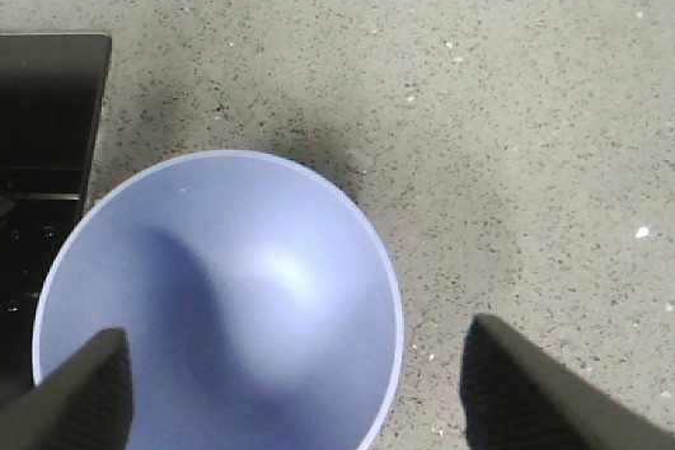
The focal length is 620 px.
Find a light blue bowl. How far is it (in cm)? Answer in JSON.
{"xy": [248, 281], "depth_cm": 31.4}
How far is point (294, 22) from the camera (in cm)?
37.6
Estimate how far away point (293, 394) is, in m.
0.291
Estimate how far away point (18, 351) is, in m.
0.323
